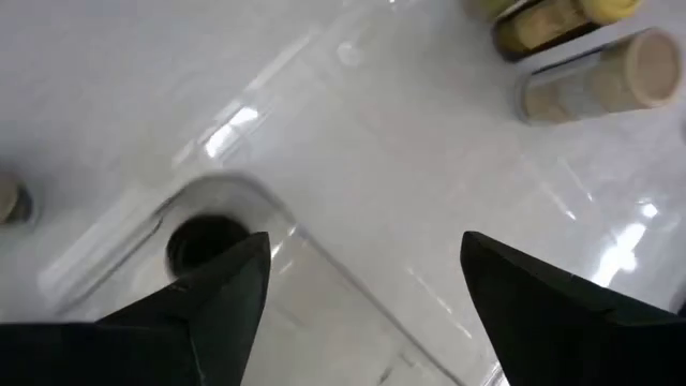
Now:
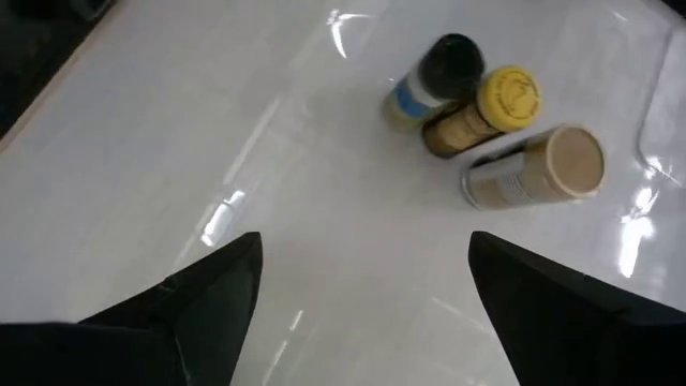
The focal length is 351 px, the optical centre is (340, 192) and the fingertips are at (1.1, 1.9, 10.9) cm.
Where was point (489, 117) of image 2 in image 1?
[585, 2]
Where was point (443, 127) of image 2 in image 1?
[522, 18]
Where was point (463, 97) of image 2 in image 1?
out of view
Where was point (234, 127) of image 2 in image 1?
out of view
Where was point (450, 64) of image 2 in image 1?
out of view
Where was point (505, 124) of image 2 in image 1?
[601, 13]
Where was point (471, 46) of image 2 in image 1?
out of view
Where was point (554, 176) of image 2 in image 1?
[631, 83]
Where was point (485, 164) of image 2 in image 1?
[550, 72]
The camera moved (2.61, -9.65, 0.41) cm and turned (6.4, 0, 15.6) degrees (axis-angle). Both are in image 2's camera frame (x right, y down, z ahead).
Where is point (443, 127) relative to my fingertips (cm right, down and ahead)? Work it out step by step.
Same point in image 1: (522, 18)
Lens distortion: small
Without the rotation = (522, 18) rotated by (-6.4, 0, -15.6) degrees = (467, 25)
Shift in y = 25 - 127 = -102 px
Pixels from centre = 25 - 192 = -167 px
Depth = (focal length * move down - pixels from centre * move ahead) / shift = (351 * (-9.65) - (-167) * 0.41) / (-102) = (-3387.15 - (-68.47)) / (-102) = -3318.68 / (-102) = 32.5 cm
Right of the camera = (x - centre x) * depth / focal length = (443 - 340) * 32.5 / 351 = 9.5 cm
Down from the camera = (y - centre y) * depth / focal length = (127 - 192) * 32.5 / 351 = -6.0 cm
From the fingertips = (right, down, depth) - fingertips = (9.5, -6.0, 32.5) - (1.1, 1.9, 10.9) = (8.4, -7.9, 21.6) cm
Would closing now pinch that exact spot? no
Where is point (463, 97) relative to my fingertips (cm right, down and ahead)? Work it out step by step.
Same point in image 1: out of view, so can't triangulate
Depth by eye ≈ 27.2 cm
Right of the camera = (x - centre x) * depth / focal length = (463 - 340) * 27.2 / 351 = 9.5 cm
Down from the camera = (y - centre y) * depth / focal length = (97 - 192) * 27.2 / 351 = -7.4 cm
From the fingertips = (right, down, depth) - fingertips = (9.5, -7.4, 27.2) - (1.1, 1.9, 10.9) = (8.4, -9.3, 16.3) cm
Would closing now pinch that exact spot? no
